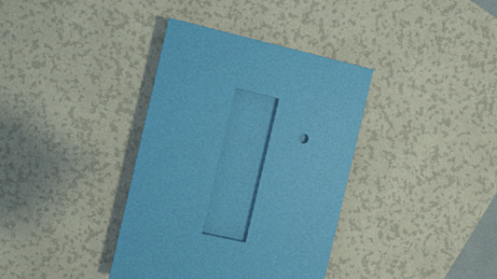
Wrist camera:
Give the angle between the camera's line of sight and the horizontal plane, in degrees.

About 85°.

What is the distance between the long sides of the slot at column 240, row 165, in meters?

About 0.04 m.

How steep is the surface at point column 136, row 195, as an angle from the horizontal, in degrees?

About 0°.

